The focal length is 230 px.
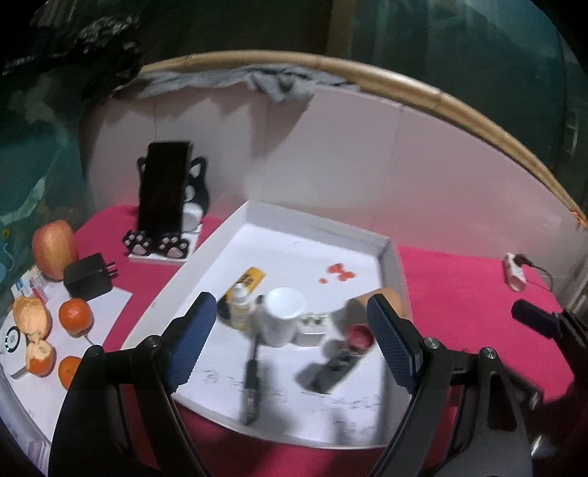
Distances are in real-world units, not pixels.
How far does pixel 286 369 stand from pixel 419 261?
1.017ft

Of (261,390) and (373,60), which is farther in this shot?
(373,60)

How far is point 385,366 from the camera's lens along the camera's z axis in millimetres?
202

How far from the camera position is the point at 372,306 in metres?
0.106

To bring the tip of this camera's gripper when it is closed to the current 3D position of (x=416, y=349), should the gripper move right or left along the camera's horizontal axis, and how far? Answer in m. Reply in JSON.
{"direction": "right", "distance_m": 0.046}

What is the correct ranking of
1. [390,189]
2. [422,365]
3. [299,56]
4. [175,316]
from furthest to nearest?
[390,189], [299,56], [175,316], [422,365]

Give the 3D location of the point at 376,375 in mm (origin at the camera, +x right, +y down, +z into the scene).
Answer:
(88, 139, 193)

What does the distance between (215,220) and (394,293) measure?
30.6 cm

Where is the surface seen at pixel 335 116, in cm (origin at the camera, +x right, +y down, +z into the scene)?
(6.4, -18.0, 28.9)

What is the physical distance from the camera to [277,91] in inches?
10.33

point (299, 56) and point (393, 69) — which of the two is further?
point (393, 69)

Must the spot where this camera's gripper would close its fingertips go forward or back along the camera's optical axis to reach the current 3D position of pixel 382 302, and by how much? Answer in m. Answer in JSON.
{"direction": "back", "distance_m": 0.029}

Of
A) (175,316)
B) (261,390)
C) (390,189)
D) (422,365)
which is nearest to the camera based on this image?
(422,365)

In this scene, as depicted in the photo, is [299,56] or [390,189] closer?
[299,56]

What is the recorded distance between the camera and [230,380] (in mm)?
174

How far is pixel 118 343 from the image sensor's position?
0.170 m

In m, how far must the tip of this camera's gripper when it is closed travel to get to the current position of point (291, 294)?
0.068

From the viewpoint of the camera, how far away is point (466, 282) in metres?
0.331

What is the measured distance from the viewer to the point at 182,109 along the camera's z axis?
281 millimetres

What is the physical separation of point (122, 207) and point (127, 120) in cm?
17.7

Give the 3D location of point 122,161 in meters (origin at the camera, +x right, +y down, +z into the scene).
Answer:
(-0.317, -0.149, 0.321)

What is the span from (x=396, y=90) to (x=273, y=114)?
0.681 feet

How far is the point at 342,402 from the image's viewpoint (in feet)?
0.550

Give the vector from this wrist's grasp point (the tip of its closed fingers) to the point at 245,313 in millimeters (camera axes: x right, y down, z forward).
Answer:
(-43, 34, 74)

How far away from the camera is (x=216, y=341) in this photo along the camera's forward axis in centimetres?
20.5

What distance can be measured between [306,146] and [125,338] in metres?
0.344

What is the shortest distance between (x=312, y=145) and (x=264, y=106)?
91 millimetres
